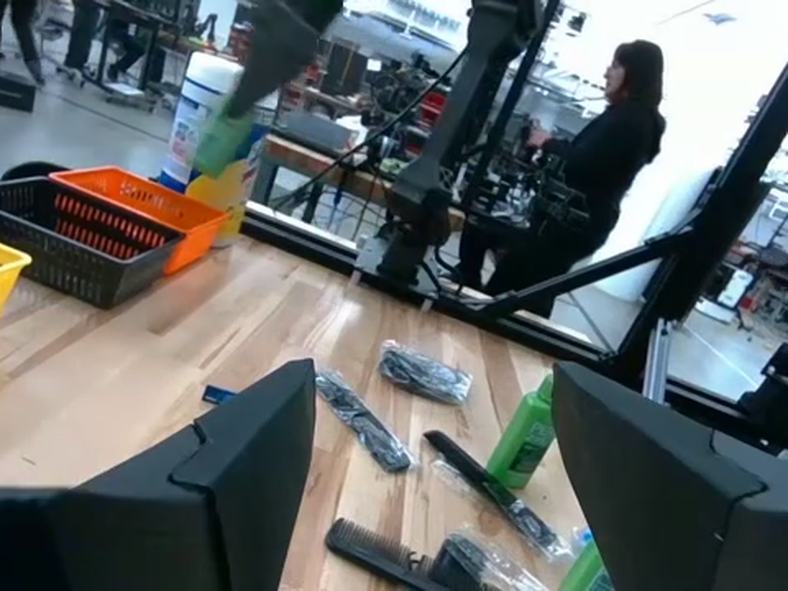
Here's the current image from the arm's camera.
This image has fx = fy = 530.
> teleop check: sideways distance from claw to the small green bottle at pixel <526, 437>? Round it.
10 cm to the right.
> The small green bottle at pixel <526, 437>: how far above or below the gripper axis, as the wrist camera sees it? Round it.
19 cm down.
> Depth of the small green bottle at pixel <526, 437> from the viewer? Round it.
42 cm.
